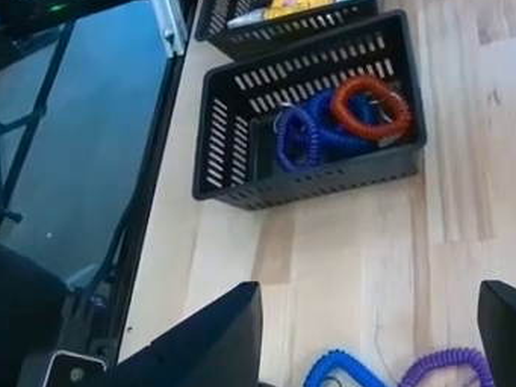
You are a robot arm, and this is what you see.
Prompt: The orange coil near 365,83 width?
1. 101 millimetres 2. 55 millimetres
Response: 2

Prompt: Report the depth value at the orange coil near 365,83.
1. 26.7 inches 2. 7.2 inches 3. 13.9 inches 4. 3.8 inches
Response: 3

